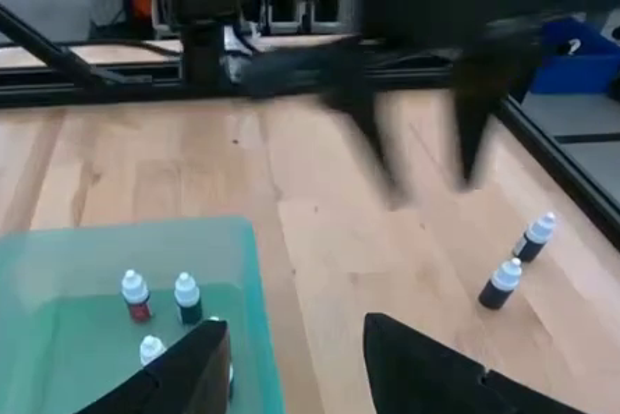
**Question:** Can you tell me whether moving the gripper 14 inches forward would leave its fingertips short of the white cap at column 135, row 293?
Options: Yes | No
**Answer:** No

**Question:** On which side of the white cap at column 135, row 293 does the gripper appear in the picture, right or left?
Options: left | right
**Answer:** right

**Question:** Which horizontal direction must the bottle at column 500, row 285 itself travel to be centred in the picture?
Options: right | left
**Answer:** left

